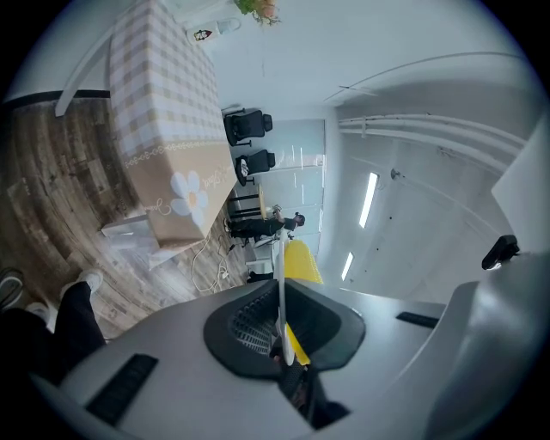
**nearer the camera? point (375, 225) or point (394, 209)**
Point (394, 209)

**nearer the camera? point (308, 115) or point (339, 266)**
Point (308, 115)

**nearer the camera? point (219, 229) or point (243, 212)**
Point (219, 229)

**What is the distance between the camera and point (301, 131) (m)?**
2.51 m

